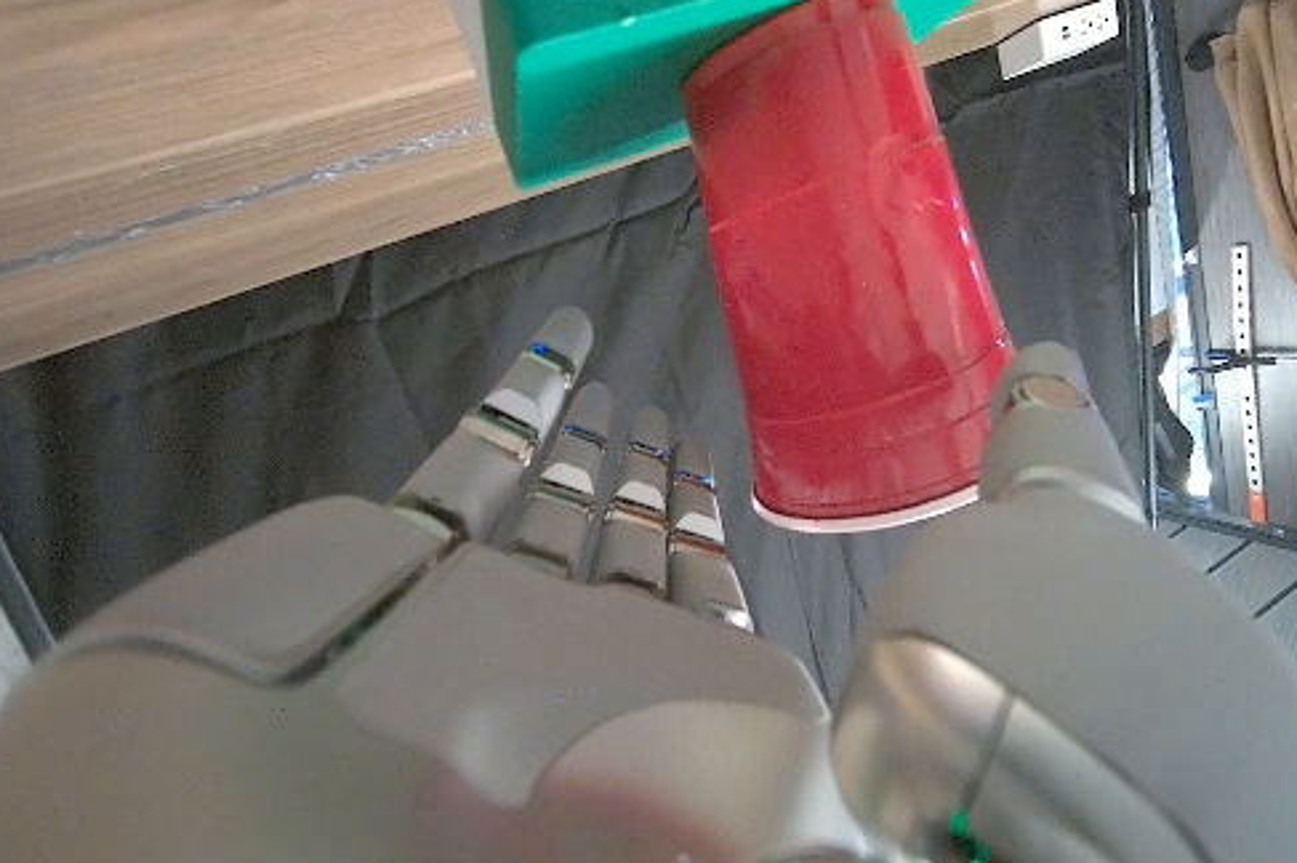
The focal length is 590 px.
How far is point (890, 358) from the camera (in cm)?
15.5
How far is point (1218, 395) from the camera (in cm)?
195.8
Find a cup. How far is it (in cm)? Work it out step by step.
Position in the image: (866, 259)
Opposite edges: (716, 283), (973, 236)
Apparent span = √((973 − 716)² + (283 − 236)²) = 261 px
Real span ≈ 7.1 cm
Distance from the camera = focal length × real span ÷ apparent span = 590 × 7.1 ÷ 261 = 16.0 cm
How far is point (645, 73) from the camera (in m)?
0.15
